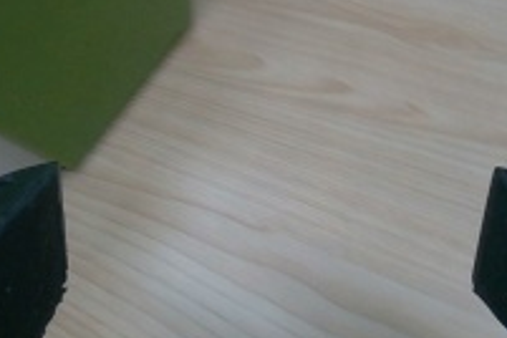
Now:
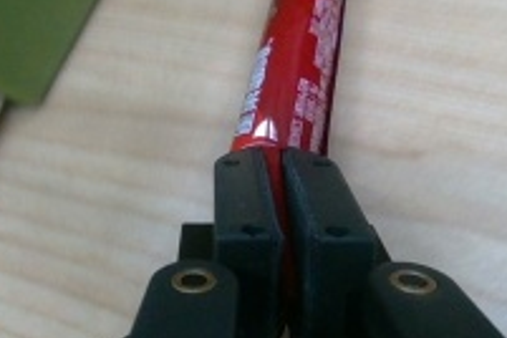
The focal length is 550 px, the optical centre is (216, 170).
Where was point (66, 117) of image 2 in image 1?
[89, 179]
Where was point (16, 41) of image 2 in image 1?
[70, 137]
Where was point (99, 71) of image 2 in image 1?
[111, 157]
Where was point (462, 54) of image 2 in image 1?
[308, 180]
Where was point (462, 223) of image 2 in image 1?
[277, 268]
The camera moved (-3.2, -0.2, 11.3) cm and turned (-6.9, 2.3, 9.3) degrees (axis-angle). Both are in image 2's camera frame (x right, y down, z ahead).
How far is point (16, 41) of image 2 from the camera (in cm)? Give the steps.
Same point in image 1: (70, 137)
Lens distortion: small
With the camera's turn undone = (70, 137) rotated by (6.9, -2.3, -9.3) degrees = (35, 96)
Parallax in y = 96 − 41 = 55 px
Pixels from centre = 96 − 170 = -74 px
Depth = (focal length × move down − pixels from centre × move ahead) ÷ parallax = (550 × (-0.2) − (-74) × 11.3) ÷ 55 = (-110 − (-836.2)) ÷ 55 = 726.2 ÷ 55 = 13.2 cm
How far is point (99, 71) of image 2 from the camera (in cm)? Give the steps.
Same point in image 1: (111, 157)
Lens distortion: small
With the camera's turn undone = (111, 157) rotated by (6.9, -2.3, -9.3) degrees = (81, 109)
Parallax in y = 109 − 71 = 38 px
Pixels from centre = 109 − 170 = -61 px
Depth = (focal length × move down − pixels from centre × move ahead) ÷ parallax = (550 × (-0.2) − (-61) × 11.3) ÷ 38 = (-110 − (-689.3)) ÷ 38 = 579.3 ÷ 38 = 15.2 cm
